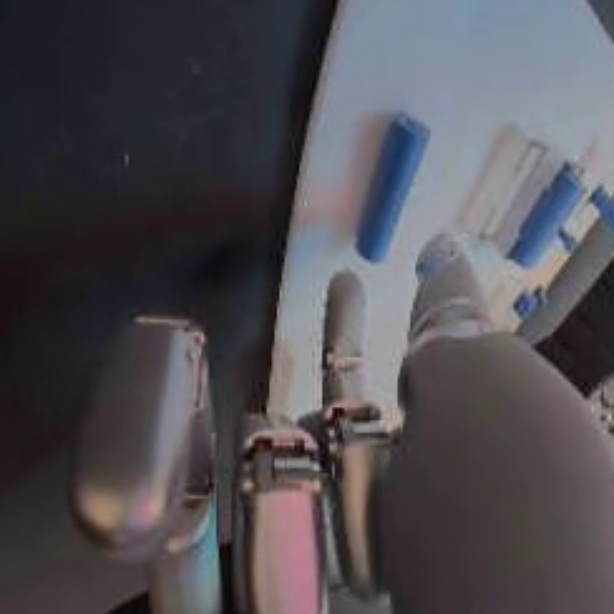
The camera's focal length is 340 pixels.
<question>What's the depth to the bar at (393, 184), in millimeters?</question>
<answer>Estimated at 120mm.</answer>
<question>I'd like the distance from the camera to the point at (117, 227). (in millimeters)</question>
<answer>102mm, roughly.</answer>
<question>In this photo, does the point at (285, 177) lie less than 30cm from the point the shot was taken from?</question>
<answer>yes</answer>
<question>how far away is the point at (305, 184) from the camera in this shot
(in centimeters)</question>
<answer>Roughly 12.1cm.</answer>
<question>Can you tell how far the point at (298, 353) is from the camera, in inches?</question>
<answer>7.3in, roughly.</answer>
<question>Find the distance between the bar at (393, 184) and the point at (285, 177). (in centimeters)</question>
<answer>About 3.9cm apart.</answer>
